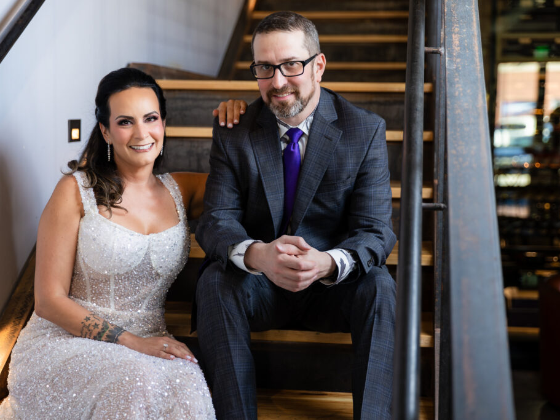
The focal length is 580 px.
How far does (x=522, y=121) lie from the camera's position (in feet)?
17.0

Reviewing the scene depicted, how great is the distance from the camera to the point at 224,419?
145 centimetres

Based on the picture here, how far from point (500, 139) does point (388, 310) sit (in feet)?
13.6

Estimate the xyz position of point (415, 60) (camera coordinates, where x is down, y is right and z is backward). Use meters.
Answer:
(-0.32, 0.29, -1.23)

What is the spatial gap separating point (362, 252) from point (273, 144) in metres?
0.44

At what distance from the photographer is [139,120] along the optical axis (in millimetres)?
1728

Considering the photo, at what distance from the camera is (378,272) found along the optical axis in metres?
1.59

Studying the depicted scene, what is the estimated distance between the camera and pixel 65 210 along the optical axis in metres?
1.66

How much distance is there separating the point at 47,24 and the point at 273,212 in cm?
110

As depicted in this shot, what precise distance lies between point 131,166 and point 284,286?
655mm

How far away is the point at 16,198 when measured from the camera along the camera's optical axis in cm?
189

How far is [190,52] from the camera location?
364 centimetres

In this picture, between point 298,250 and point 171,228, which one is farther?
point 171,228

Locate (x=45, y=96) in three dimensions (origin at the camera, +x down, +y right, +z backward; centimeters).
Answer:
(-40, -84, -204)

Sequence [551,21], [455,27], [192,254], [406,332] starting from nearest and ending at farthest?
[406,332] < [455,27] < [192,254] < [551,21]

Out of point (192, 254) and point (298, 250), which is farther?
point (192, 254)

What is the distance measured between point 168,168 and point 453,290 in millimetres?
1692

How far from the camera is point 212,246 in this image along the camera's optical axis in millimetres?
1614

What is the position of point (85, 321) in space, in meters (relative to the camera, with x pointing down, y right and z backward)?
(0.31, -0.54, -1.59)

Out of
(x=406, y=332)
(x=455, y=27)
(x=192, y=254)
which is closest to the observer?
(x=406, y=332)

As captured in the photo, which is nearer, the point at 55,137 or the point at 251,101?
the point at 55,137

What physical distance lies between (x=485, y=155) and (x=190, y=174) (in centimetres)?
121

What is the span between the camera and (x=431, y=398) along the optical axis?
183cm
